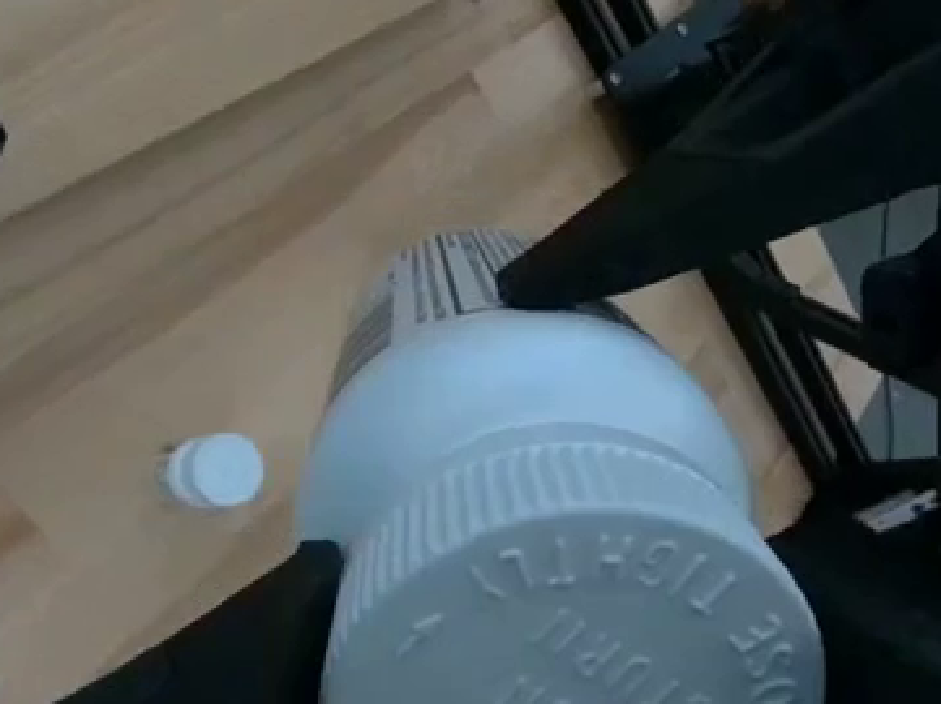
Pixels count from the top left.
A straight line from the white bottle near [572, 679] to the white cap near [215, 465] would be 33.0 cm long.
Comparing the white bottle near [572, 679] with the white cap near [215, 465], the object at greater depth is the white cap.
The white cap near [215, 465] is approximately 4.4 cm in width.
